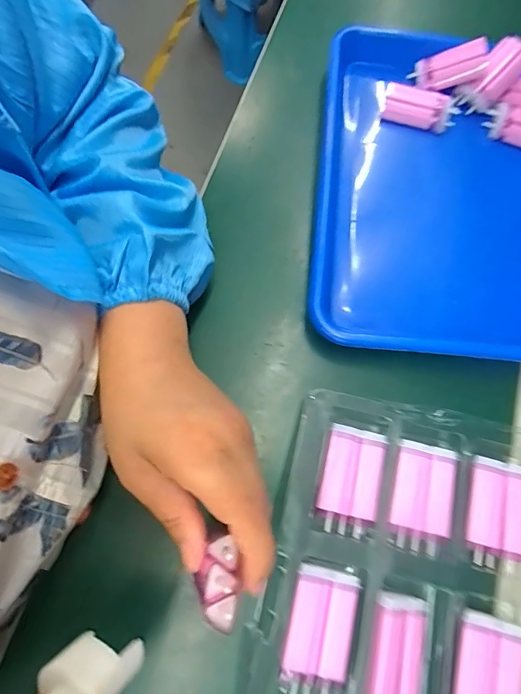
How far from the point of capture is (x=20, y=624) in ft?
1.048

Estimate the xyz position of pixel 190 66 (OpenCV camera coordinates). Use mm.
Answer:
(-265, -1091, 1728)

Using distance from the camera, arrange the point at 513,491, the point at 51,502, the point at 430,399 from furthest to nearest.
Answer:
1. the point at 430,399
2. the point at 513,491
3. the point at 51,502

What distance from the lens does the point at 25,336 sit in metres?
0.223

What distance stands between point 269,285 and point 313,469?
15.6cm

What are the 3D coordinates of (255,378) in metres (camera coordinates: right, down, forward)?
(-0.002, 0.024, 0.348)

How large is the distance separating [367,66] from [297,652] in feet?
1.720

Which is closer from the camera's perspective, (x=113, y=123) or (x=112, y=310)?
(x=112, y=310)

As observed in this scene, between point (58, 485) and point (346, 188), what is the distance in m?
0.314

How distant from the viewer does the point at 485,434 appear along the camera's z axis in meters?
0.310

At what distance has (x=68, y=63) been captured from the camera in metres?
0.282

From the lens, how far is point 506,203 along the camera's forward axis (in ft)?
1.396

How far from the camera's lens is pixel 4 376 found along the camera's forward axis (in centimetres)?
22.4

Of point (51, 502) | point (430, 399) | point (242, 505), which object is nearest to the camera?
point (242, 505)

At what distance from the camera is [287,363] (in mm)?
351

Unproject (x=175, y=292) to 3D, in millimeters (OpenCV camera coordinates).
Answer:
(-55, -36, 299)

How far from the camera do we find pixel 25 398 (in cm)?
23.0

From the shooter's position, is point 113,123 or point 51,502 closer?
point 51,502

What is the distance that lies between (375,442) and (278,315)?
0.127 metres

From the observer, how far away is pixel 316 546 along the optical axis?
28.9cm

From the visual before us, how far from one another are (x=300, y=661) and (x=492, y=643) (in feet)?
0.398

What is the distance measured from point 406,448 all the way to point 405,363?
7.8cm

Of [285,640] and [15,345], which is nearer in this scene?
[15,345]
